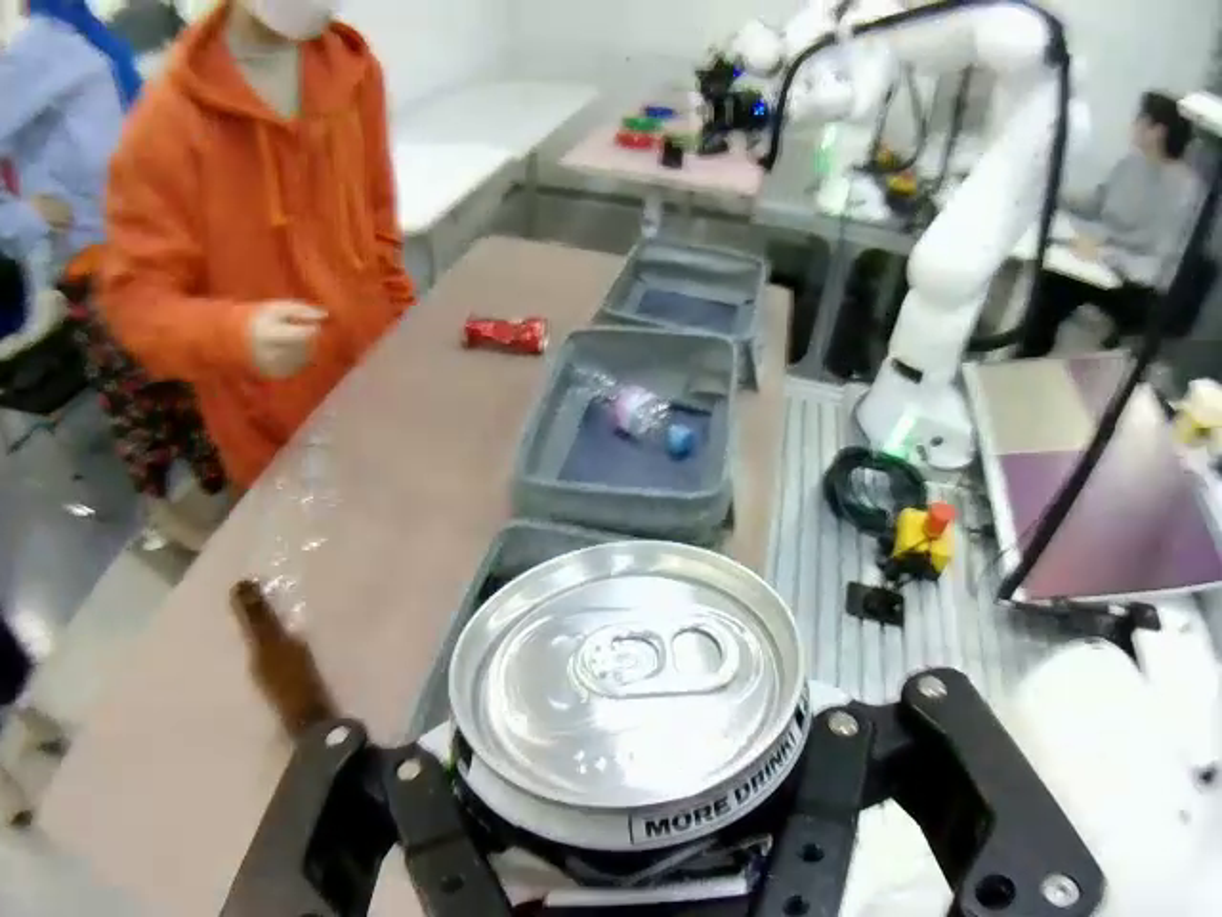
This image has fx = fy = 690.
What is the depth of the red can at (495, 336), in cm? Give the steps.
Physical span ≈ 12.0 cm
Edges: (464, 336), (547, 336)
Span in pixels = 547 - 464 = 83 px
Distance from the camera = focal length * physical span / span in pixels = 690 * 12.0 / 83 = 99.8 cm
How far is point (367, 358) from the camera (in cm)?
94.6
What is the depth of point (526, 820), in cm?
9.1
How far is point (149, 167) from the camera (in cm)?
59.3
